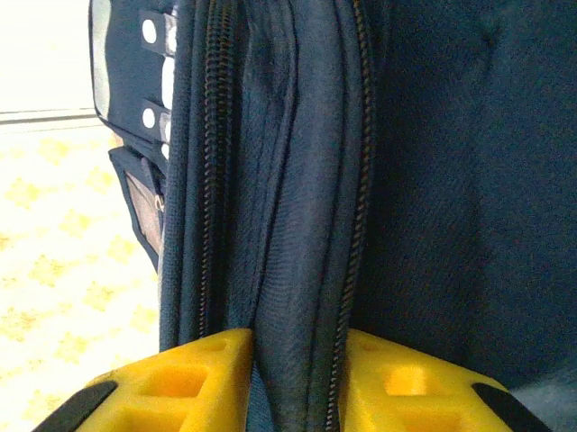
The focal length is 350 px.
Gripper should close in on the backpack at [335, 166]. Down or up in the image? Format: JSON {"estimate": "up"}
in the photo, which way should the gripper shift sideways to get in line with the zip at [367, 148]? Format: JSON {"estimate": "right"}
